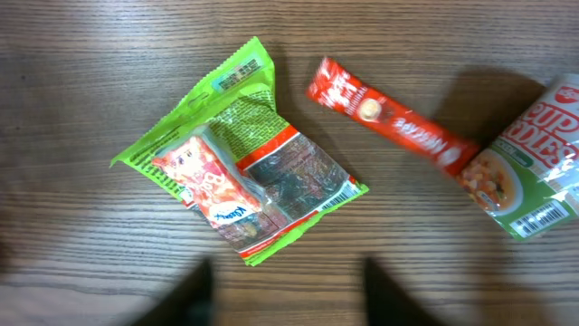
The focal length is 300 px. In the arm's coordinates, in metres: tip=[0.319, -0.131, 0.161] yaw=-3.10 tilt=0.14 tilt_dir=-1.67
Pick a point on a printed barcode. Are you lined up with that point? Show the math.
Printed barcode: pixel (549, 213)
Going straight down, the gripper lands at: (286, 149)
Error right in the image ~ 0.184 m
Error up in the image ~ -0.032 m
Image right, in the arm's axes = (cos(yaw), sin(yaw)) = (cos(-3.10), sin(-3.10)) = (-0.999, -0.042)
Image up, in the arm's axes = (-sin(yaw), cos(yaw)) = (0.042, -0.999)
Move = error right * image right + error up * image up = 0.184 * (-0.999, -0.042) + (-0.032) * (0.042, -0.999) = (-0.185, 0.024) m
Goal = tip + move = (0.319, -0.131) + (-0.185, 0.024) = (0.134, -0.107) m
Distance to move = sqrt((-0.185)**2 + 0.024**2) = 0.187 m
Lined up (within 0.02 m)? 0.187 >= 0.02, so no
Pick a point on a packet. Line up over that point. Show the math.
Packet: pixel (290, 184)
Going straight down, the gripper lands at: (286, 149)
Error right in the image ~ 0.005 m
Error up in the image ~ -0.031 m
Image right, in the arm's axes = (cos(yaw), sin(yaw)) = (cos(-3.10), sin(-3.10)) = (-0.999, -0.042)
Image up, in the arm's axes = (-sin(yaw), cos(yaw)) = (0.042, -0.999)
Move = error right * image right + error up * image up = 0.005 * (-0.999, -0.042) + (-0.031) * (0.042, -0.999) = (-0.006, 0.031) m
Goal = tip + move = (0.319, -0.131) + (-0.006, 0.031) = (0.313, -0.100) m
Distance to move = sqrt((-0.006)**2 + 0.031**2) = 0.032 m
Lined up before the move (within 0.02 m)? 0.032 >= 0.02, so no
